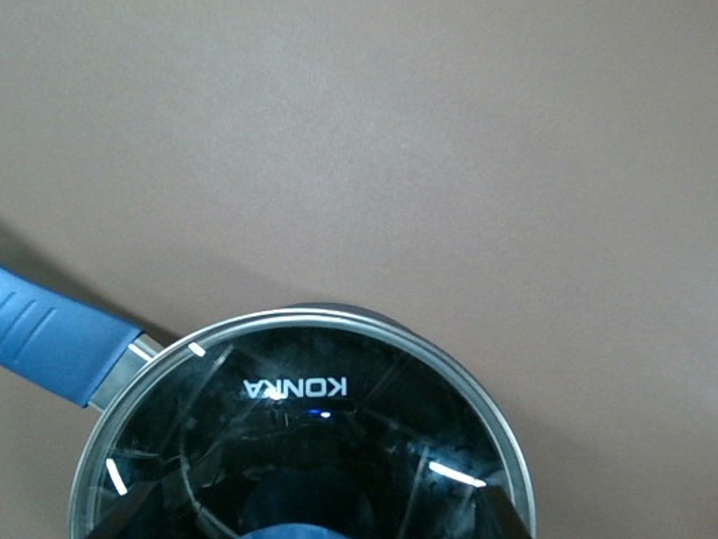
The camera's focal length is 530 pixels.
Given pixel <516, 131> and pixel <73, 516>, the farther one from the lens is pixel <516, 131>.
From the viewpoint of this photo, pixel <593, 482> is 11.2in away.
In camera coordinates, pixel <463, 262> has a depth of 10.8in.
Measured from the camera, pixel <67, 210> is 10.6in away.
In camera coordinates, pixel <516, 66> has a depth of 10.5in.
